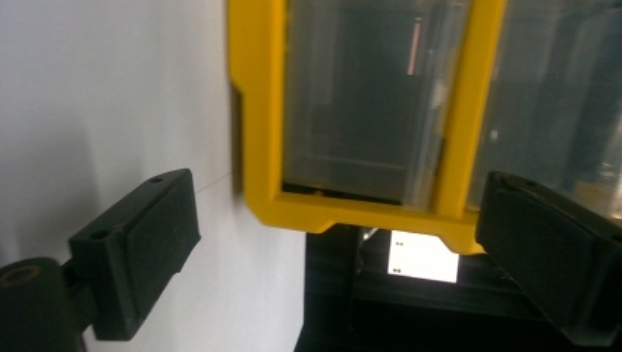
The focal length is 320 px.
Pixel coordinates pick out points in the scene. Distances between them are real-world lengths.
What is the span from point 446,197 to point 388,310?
1.10 metres

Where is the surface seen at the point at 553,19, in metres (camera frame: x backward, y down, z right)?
(-0.133, -0.066, 0.102)

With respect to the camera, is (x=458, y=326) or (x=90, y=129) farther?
(x=458, y=326)

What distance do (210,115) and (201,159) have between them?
0.069ft

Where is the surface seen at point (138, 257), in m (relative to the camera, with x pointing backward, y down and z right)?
(-0.065, 0.017, -0.035)

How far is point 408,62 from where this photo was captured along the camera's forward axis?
148mm

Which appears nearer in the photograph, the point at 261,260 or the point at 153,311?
the point at 153,311

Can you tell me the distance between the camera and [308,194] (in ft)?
0.58

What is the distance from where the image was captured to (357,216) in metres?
0.16

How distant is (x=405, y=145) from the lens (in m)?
0.16

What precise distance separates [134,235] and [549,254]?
9.0 centimetres

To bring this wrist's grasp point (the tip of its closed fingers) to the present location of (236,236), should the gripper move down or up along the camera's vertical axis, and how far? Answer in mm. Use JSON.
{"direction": "down", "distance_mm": 30}

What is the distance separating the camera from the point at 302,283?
16.99 inches

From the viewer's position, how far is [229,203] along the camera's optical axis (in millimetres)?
177

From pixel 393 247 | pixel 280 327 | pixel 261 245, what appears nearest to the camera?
pixel 261 245

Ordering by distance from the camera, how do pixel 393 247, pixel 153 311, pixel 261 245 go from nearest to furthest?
pixel 153 311 → pixel 261 245 → pixel 393 247

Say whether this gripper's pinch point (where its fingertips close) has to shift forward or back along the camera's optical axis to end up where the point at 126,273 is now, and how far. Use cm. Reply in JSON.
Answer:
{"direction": "back", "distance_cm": 5.1}

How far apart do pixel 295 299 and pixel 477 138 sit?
309 mm

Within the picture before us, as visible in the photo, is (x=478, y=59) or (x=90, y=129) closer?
(x=90, y=129)

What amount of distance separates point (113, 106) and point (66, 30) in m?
0.02

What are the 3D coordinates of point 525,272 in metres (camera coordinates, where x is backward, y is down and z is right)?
(-0.079, 0.024, 0.054)

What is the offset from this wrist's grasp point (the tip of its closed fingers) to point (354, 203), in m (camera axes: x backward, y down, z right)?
(-0.055, 0.008, 0.014)

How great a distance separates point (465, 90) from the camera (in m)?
0.14

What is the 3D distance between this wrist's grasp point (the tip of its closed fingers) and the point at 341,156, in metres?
0.06

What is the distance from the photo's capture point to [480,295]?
1.16m

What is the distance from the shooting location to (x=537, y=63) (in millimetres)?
139

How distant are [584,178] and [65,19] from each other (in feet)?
0.68
